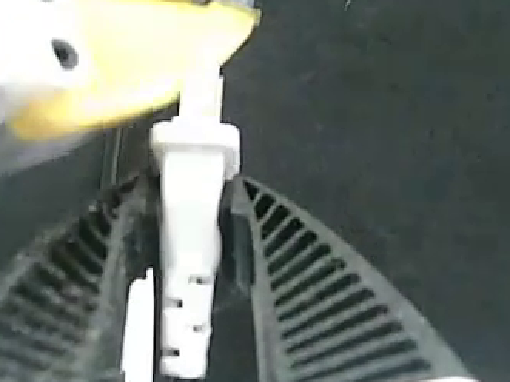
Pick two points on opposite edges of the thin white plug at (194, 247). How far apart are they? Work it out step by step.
Real size ~ 5.2 cm
Opposite edges: (194, 76), (194, 378)
Size in the image = 378 - 76 = 302 px
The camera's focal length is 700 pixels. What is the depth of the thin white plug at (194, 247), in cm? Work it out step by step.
Depth = focal length * real size / size in the image = 700 * 5.2 / 302 = 12.1 cm
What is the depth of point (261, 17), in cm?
28.2
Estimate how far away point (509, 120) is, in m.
0.290
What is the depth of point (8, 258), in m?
0.225
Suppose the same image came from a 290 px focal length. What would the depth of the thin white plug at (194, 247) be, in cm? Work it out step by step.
Depth = focal length * real size / size in the image = 290 * 5.2 / 302 = 5.0 cm
